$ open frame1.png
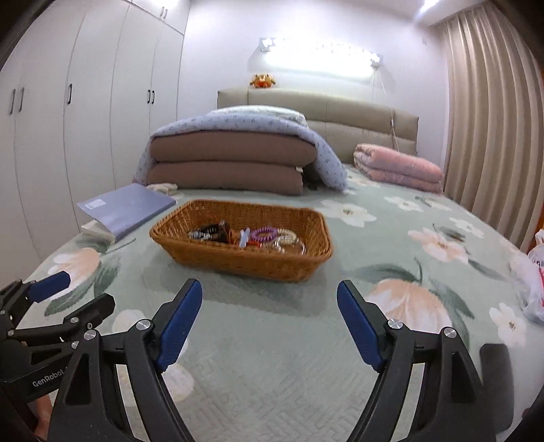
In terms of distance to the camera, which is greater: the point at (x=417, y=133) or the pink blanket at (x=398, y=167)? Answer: The farther one is the point at (x=417, y=133).
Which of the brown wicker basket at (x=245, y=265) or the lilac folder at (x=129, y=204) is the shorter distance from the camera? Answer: Looks like the brown wicker basket.
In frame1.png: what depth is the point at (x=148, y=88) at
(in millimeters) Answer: Around 1222 mm.
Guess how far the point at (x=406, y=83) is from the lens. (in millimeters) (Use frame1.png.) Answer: Roughly 1379 mm.
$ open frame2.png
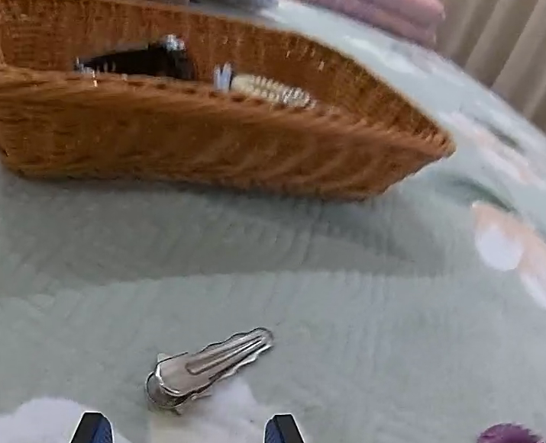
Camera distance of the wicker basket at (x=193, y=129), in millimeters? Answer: It's about 206 mm away.
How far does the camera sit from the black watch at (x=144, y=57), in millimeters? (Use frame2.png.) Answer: Approximately 257 mm.
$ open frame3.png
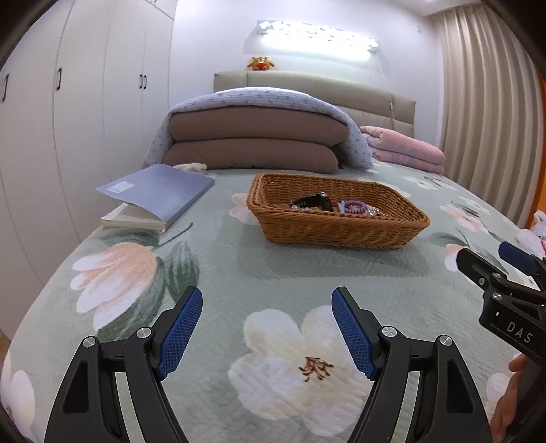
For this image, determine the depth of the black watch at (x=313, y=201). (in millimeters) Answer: 337 mm or so.
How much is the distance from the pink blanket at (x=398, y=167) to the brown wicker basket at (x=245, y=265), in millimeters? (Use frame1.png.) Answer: I'd say 1229 mm.
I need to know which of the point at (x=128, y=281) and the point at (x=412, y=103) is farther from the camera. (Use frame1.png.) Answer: The point at (x=412, y=103), I'd say.
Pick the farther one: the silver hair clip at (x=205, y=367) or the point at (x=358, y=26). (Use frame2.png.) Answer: That would be the point at (x=358, y=26).
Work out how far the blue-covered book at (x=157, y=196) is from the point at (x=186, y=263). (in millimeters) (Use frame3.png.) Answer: My estimate is 189 mm.
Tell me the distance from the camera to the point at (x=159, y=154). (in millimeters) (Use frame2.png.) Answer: Roughly 216 mm.
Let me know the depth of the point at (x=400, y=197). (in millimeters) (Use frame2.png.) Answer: About 343 mm from the camera.
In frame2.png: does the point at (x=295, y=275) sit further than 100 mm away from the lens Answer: Yes
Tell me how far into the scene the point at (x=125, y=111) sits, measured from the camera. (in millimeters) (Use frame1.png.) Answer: I'd say 1066 mm.
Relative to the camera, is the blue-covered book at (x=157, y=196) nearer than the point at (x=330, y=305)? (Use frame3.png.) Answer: No
